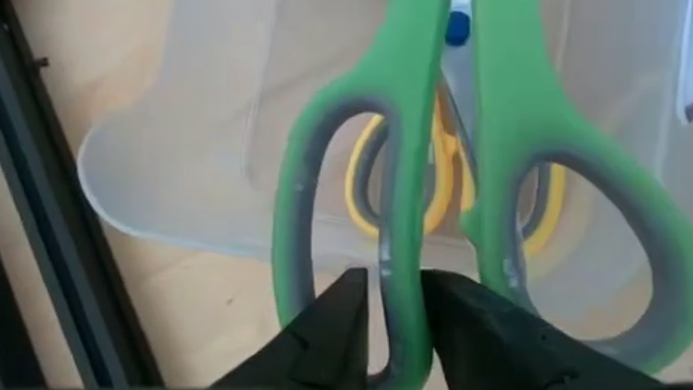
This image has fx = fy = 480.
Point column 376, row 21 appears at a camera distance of 193mm.
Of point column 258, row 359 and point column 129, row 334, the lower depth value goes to point column 258, row 359.
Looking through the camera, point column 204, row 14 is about 209mm away.
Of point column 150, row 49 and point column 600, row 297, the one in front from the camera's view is point column 600, row 297.
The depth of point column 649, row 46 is 169mm.
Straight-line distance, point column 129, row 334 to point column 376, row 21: 164mm.
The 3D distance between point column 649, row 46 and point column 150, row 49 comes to 200mm.
